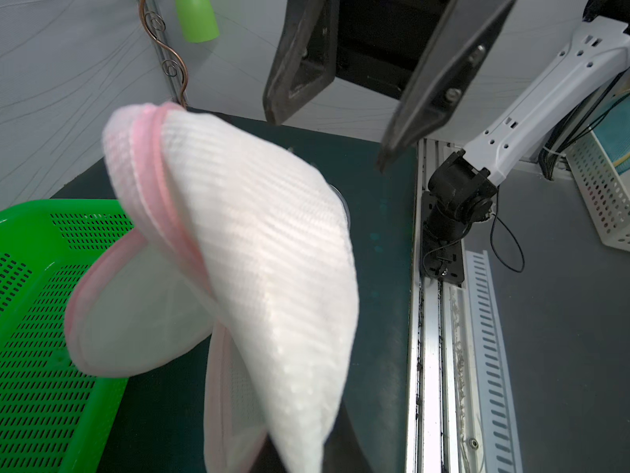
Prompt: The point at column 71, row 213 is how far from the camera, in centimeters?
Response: Roughly 39 cm from the viewpoint.

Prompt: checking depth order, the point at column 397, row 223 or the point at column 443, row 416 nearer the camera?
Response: The point at column 443, row 416, it seems.

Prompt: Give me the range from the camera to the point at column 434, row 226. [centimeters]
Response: Roughly 47 cm.

